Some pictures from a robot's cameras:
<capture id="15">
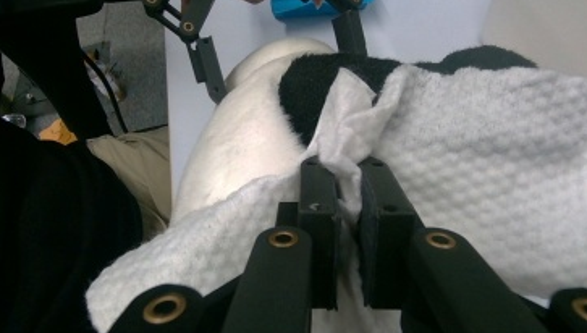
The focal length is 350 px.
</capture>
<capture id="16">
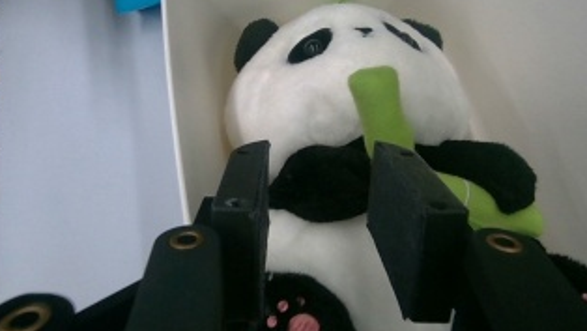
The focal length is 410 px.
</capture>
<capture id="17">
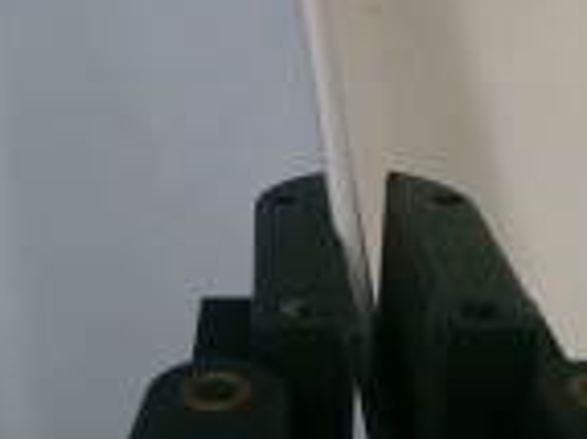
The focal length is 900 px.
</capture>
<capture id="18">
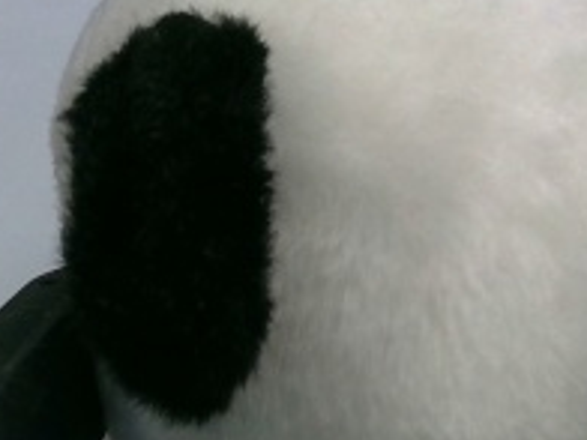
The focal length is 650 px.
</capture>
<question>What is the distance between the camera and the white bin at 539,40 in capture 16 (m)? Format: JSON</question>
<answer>{"answer_m": 0.208}</answer>
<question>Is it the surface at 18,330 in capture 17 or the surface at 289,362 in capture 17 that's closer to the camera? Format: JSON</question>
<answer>{"answer": "surface at 289,362 in capture 17"}</answer>
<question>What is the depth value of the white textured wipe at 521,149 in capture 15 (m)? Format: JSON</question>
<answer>{"answer_m": 0.103}</answer>
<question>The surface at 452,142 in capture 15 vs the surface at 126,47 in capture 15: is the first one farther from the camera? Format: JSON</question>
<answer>{"answer": false}</answer>
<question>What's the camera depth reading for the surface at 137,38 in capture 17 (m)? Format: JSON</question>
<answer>{"answer_m": 0.245}</answer>
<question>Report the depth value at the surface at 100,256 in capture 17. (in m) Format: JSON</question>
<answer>{"answer_m": 0.234}</answer>
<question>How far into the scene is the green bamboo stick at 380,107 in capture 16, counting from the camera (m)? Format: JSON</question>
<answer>{"answer_m": 0.149}</answer>
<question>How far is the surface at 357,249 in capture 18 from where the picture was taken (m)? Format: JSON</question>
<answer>{"answer_m": 0.079}</answer>
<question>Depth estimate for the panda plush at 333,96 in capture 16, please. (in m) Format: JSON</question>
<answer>{"answer_m": 0.188}</answer>
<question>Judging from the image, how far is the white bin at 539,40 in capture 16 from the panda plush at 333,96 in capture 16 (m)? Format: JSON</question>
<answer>{"answer_m": 0.114}</answer>
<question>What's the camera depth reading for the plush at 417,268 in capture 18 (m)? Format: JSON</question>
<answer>{"answer_m": 0.078}</answer>
